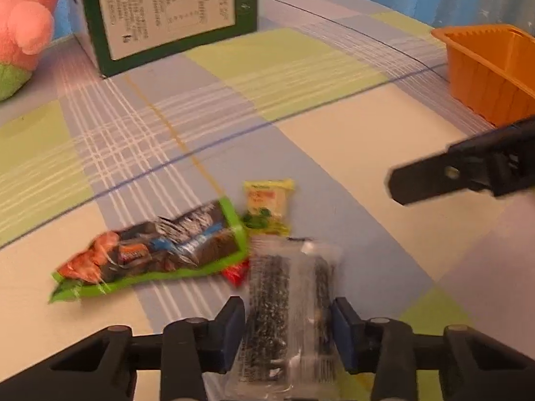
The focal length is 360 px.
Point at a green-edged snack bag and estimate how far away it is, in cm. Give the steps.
Pixel: (207, 240)
Edge pixels: (135, 224), (151, 280)
Span in the image = sqrt((151 - 135)**2 + (280 - 224)**2) = 58 px
Physical span ~ 3.0 cm
Distance from the camera = focal length * physical span / span in the image = 360 * 3.0 / 58 = 18.6 cm
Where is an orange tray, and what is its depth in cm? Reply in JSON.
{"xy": [503, 73], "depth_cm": 24.5}
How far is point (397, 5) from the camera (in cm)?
74.1
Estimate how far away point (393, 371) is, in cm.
7.3
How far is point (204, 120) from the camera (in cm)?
27.4
